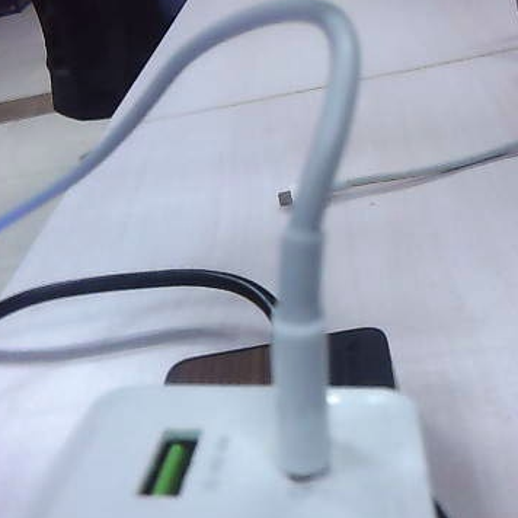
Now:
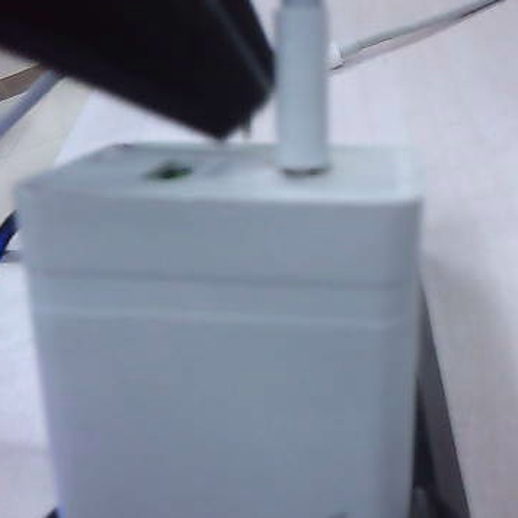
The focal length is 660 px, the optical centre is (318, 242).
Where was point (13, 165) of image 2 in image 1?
out of view
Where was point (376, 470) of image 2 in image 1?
out of view
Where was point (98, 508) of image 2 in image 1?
out of view
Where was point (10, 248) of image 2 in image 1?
out of view
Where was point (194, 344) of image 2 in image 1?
out of view
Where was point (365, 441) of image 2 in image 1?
out of view
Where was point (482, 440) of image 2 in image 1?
out of view
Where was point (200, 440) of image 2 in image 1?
out of view
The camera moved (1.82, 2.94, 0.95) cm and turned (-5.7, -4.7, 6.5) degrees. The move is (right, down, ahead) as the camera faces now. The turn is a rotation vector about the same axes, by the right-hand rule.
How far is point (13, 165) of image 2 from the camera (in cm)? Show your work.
In image 1: out of view, so can't triangulate
Estimated depth ~ 256.9 cm
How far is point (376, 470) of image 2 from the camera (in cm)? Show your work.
In image 1: out of view, so can't triangulate
Estimated depth ~ 7.5 cm
